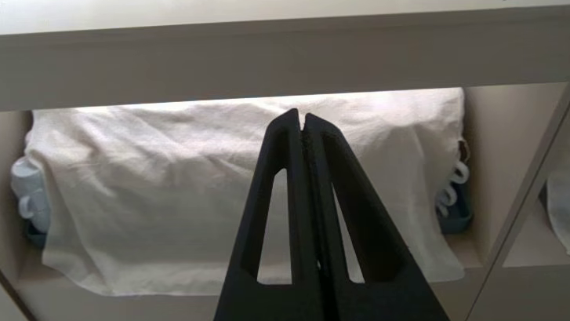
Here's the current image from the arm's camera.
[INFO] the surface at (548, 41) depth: 55.1 cm
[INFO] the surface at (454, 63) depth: 56.2 cm
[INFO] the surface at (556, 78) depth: 59.3 cm
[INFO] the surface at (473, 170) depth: 87.5 cm
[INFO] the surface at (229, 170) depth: 82.9 cm
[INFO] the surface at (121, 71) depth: 53.7 cm
